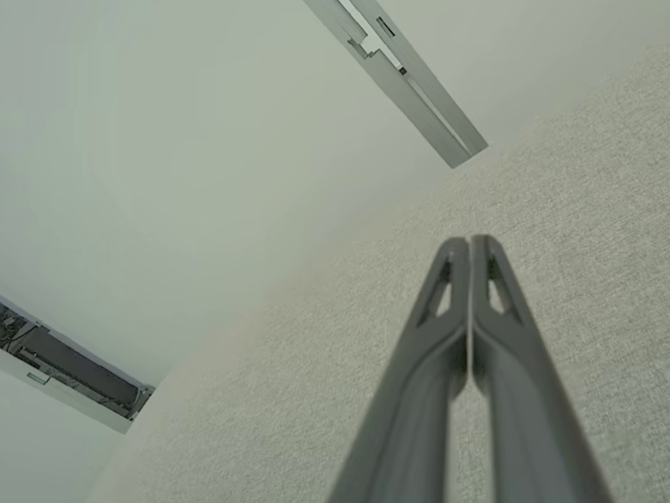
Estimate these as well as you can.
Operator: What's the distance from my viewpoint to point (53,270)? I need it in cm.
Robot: 119.0
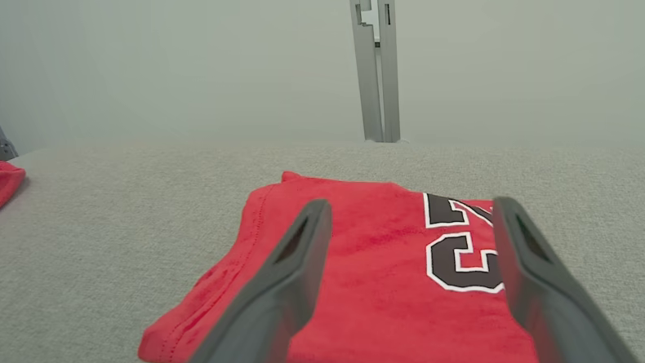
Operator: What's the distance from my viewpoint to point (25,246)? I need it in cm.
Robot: 40.0
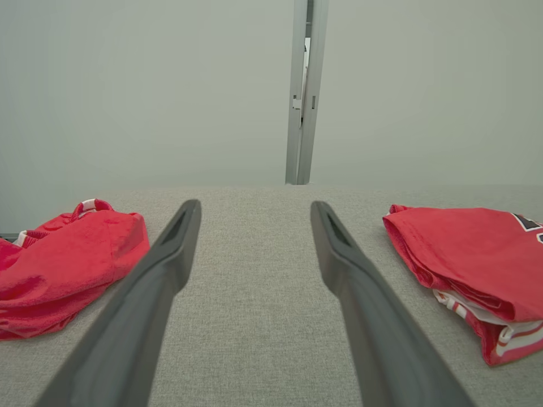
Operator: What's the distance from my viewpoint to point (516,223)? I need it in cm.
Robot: 34.1
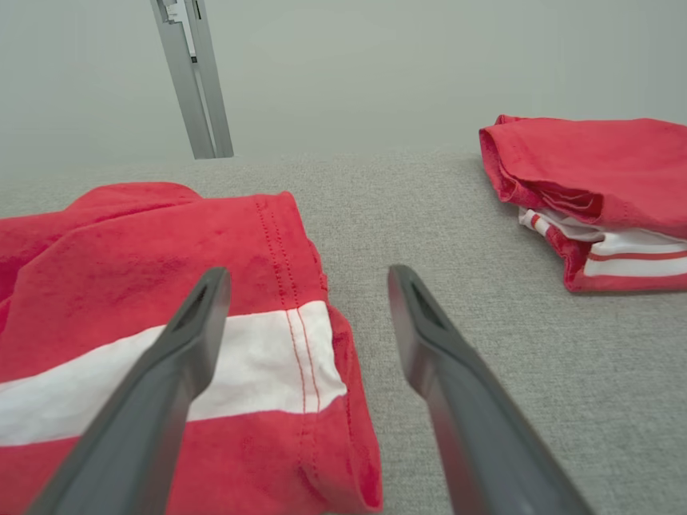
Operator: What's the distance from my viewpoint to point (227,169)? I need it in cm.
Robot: 37.4
